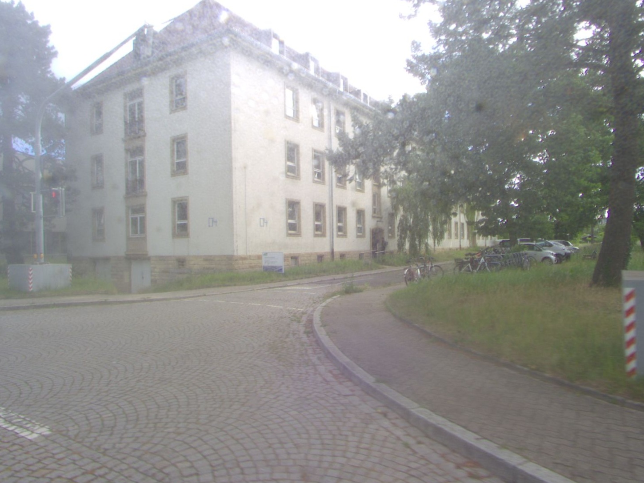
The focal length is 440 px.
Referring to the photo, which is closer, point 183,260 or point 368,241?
point 183,260

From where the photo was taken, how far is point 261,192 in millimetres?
24599

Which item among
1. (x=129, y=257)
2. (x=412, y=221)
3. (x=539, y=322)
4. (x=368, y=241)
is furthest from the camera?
(x=412, y=221)

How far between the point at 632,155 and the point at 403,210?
26.4 m

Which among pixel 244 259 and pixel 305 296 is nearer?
pixel 305 296

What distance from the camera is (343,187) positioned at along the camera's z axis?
32304mm

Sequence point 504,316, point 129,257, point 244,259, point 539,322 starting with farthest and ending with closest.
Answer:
1. point 129,257
2. point 244,259
3. point 504,316
4. point 539,322

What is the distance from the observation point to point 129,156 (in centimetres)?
2794

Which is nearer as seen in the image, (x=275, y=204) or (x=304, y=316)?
(x=304, y=316)

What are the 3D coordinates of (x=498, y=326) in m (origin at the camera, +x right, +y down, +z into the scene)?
(2.81, 1.30, 6.96)

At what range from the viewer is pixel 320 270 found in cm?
2387

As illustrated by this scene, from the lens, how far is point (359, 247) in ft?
113

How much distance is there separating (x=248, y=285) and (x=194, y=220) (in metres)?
7.95

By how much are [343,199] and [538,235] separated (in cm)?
1364

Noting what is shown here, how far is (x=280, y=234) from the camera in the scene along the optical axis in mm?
26029

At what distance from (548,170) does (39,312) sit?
70.7ft

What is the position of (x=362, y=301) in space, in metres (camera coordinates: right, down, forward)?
(1.07, 1.53, 11.45)

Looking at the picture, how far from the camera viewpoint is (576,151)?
21583 mm

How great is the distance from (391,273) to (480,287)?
14323mm

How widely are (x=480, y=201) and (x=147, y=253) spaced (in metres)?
20.1

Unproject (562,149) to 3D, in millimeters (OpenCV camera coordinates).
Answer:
(11577, -4279, 21138)

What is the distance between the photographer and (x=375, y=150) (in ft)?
35.9

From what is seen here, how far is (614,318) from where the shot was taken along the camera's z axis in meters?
7.27
